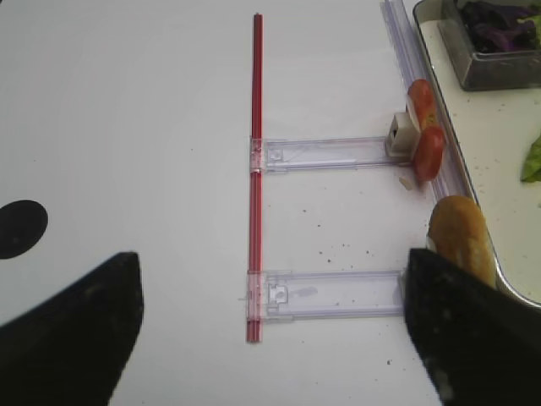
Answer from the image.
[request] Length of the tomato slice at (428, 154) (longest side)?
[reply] It comes to about 1.9 inches.
